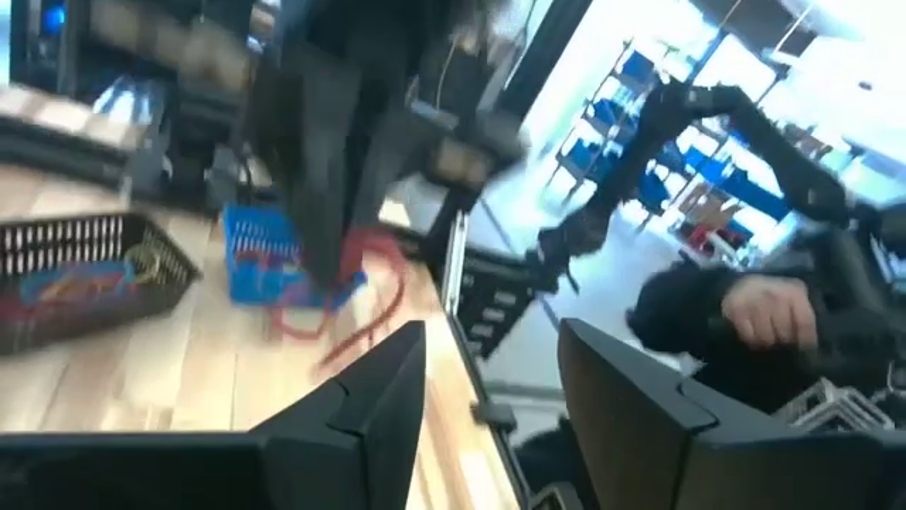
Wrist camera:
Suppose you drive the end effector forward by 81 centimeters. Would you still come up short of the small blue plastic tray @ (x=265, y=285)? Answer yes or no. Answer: No.
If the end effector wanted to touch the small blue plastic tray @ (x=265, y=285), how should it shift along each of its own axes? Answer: 21.6 centimeters to the left, then 13.9 centimeters down, then 35.5 centimeters forward.
